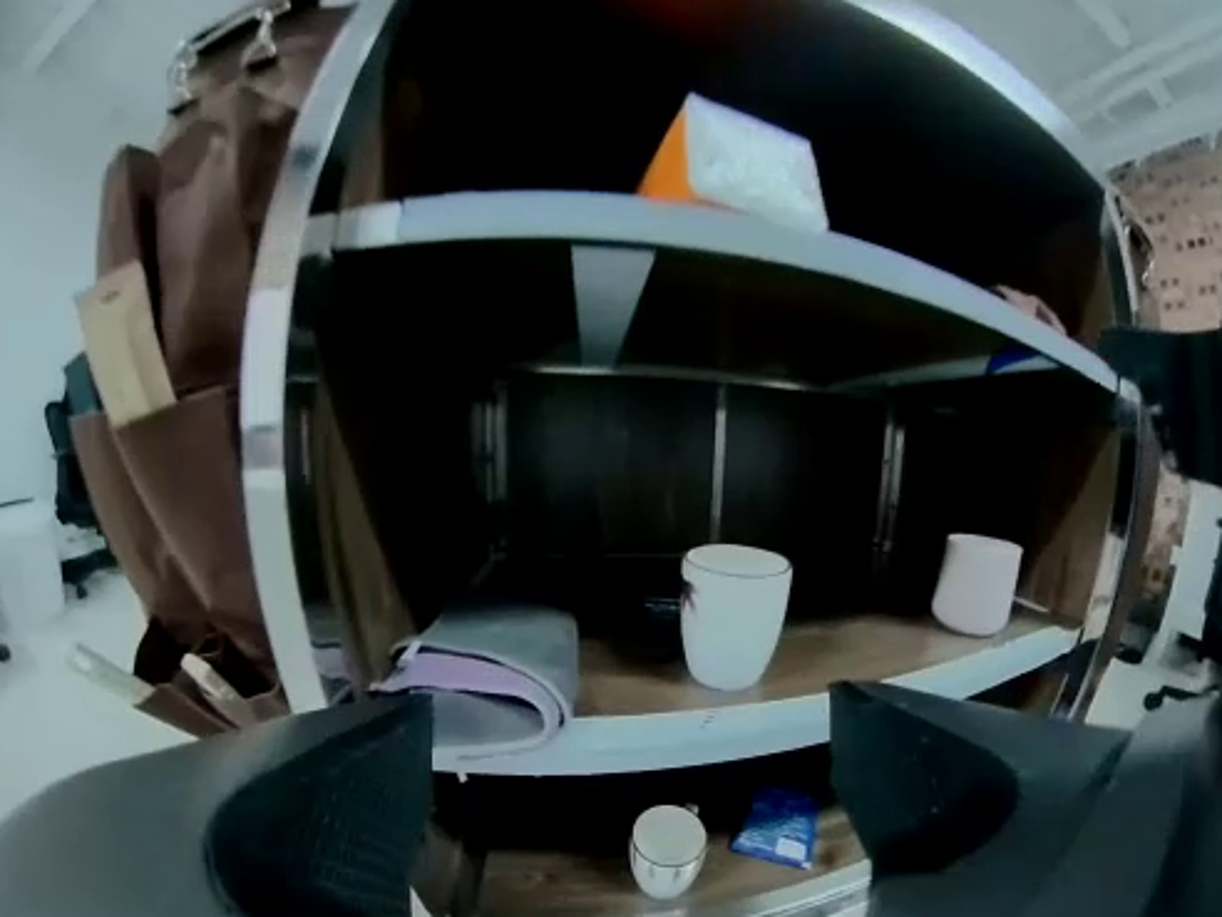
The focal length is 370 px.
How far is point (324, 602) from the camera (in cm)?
18.7
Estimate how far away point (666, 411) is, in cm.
58.8
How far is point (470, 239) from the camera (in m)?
0.158
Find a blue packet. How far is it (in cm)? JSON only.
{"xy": [778, 823], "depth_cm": 37.6}
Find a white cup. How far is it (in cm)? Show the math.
Pixel: (736, 612)
Edge pixels: (678, 611), (782, 618)
Size in the image = sqrt((782 - 678)^2 + (618 - 611)^2) = 104 px
Physical size ≈ 7.3 cm
Depth = focal length * physical size / size in the image = 370 * 7.3 / 104 = 26.0 cm
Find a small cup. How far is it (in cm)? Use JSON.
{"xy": [666, 851], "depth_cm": 28.4}
